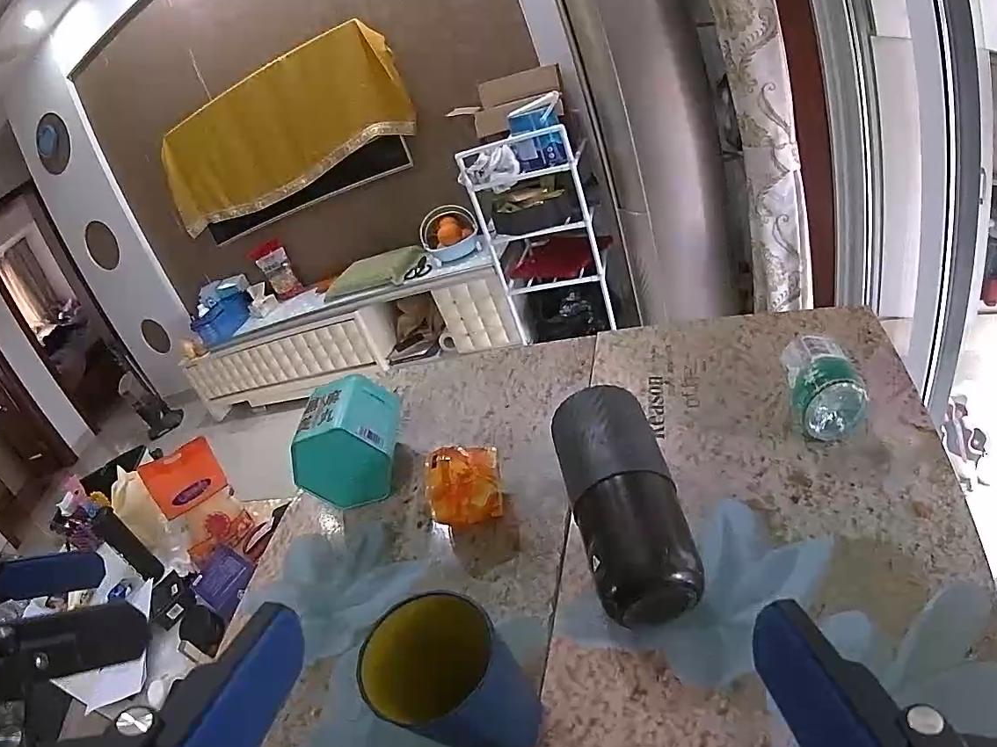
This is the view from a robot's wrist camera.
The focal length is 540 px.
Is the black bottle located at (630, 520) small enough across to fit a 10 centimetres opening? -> yes
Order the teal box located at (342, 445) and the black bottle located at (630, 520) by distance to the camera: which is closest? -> black bottle
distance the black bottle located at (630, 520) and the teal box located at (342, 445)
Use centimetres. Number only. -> 27.3
